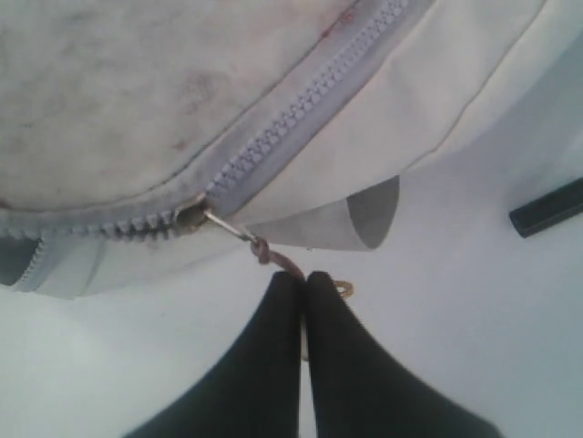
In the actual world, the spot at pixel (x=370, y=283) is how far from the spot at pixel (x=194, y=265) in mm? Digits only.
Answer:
93
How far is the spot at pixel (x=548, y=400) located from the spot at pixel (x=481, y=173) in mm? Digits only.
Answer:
111
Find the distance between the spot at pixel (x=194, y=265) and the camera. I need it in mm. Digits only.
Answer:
240
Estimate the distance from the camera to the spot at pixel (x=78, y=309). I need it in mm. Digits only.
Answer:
255
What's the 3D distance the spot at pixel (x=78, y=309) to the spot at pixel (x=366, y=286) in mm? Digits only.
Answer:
161
